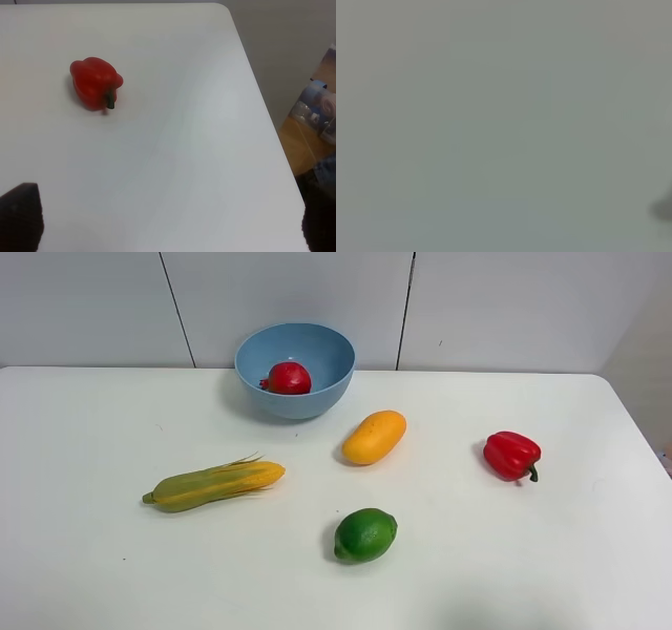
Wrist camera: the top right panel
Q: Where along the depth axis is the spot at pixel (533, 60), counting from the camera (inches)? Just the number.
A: 19.2
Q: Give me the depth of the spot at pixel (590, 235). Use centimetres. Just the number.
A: 38.3
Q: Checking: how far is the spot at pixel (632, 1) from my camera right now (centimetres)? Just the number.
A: 52.8
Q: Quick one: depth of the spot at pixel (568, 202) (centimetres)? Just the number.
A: 40.0
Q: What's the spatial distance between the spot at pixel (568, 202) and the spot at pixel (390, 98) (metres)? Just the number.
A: 0.138
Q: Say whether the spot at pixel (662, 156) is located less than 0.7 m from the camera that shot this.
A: yes
